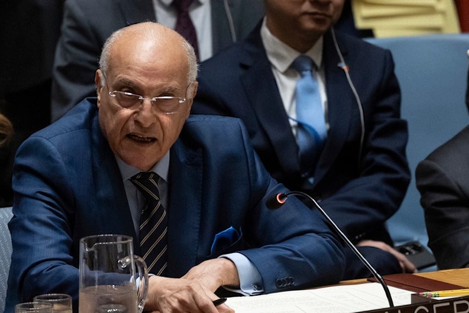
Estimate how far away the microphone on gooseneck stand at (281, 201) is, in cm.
662.8
